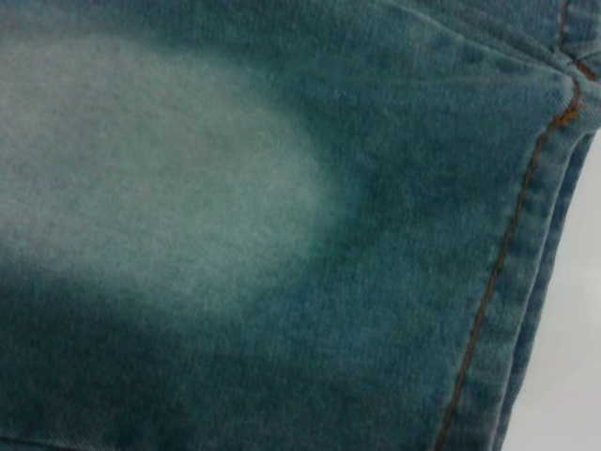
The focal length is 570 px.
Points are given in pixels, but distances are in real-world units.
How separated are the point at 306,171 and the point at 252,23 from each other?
56 mm

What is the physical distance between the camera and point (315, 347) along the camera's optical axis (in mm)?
188

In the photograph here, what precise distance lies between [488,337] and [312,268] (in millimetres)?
65

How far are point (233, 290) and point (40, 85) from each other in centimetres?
9.6

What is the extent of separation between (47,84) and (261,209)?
0.084m

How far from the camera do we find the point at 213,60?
0.666 ft

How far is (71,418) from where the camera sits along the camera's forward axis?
6.69 inches

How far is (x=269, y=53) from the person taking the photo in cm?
20.5

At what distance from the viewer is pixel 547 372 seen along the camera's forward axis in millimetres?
204

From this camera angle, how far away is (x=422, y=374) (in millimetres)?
191

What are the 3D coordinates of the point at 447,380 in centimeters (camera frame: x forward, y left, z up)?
(19.2, -4.7, -5.1)

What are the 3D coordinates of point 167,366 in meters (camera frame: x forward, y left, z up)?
(0.178, 0.043, -0.044)

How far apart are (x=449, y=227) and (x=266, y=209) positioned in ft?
0.217

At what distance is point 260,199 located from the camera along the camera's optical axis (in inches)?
7.74

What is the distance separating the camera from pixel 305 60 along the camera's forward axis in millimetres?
205

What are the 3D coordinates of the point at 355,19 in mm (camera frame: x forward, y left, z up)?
(202, -17, 73)

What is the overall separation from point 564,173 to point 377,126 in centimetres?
7.3

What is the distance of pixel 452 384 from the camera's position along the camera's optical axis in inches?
7.55
